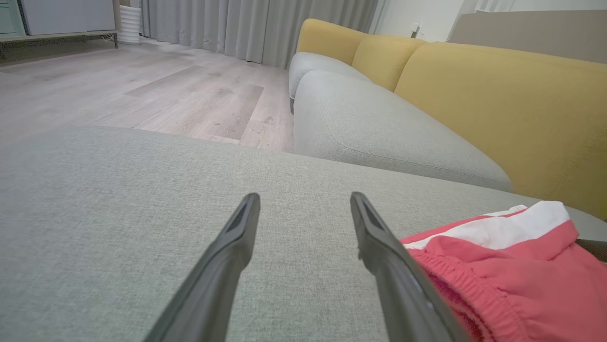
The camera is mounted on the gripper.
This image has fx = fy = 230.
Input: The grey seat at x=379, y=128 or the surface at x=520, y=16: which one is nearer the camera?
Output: grey seat at x=379, y=128
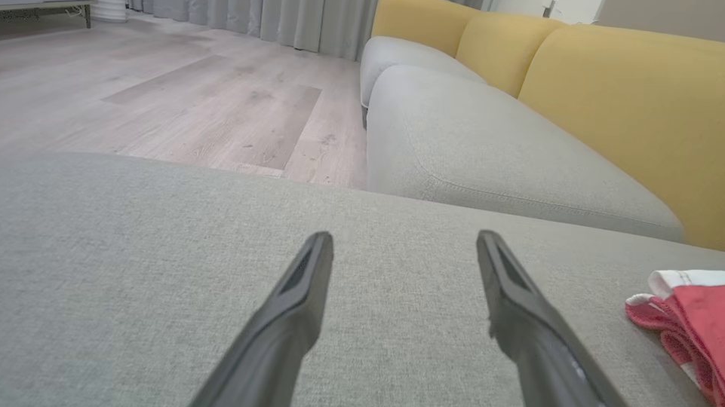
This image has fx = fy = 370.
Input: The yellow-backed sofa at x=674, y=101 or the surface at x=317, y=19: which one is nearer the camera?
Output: yellow-backed sofa at x=674, y=101
